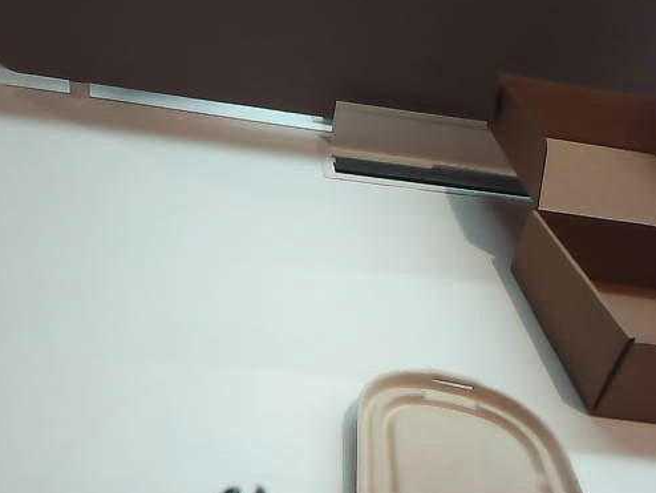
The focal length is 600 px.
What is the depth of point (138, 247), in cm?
48.8
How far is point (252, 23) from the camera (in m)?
0.714
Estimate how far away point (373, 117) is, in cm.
74.5
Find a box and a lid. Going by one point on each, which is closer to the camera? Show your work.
Box: pixel (619, 283), depth ≈ 55.6 cm
Lid: pixel (466, 488), depth ≈ 33.2 cm
Compare the depths: 33.2 < 55.6
Closer: lid
